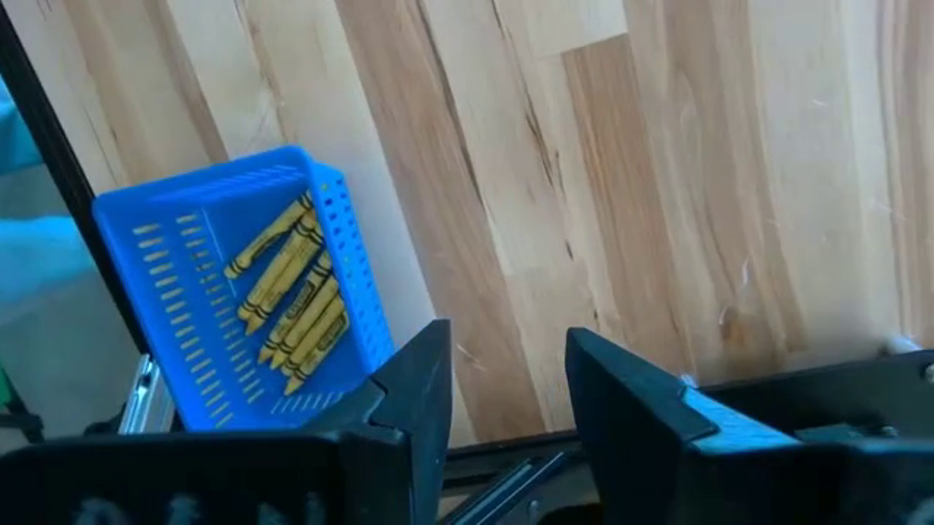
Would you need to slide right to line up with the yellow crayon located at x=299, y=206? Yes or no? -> no
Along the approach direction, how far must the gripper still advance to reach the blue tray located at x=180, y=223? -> approximately 6.0 inches
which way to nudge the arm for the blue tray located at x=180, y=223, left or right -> left
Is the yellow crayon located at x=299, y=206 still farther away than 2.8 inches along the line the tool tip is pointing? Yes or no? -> yes
